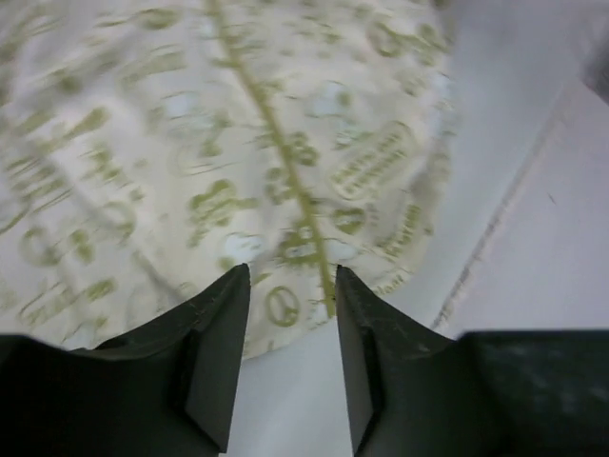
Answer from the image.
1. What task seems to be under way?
The gripper seems to be handling or about to grasp a piece of patterned cloth lying on a pale surface.
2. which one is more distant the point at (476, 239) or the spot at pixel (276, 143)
That would be the point at (476, 239).
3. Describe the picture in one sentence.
A blurry close-up shows a black two-fingered gripper over a patterned piece of fabric on a pale surface.
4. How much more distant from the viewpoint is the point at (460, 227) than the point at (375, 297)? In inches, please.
Just about 9.6 inches.
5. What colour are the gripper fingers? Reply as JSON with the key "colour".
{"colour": "black"}
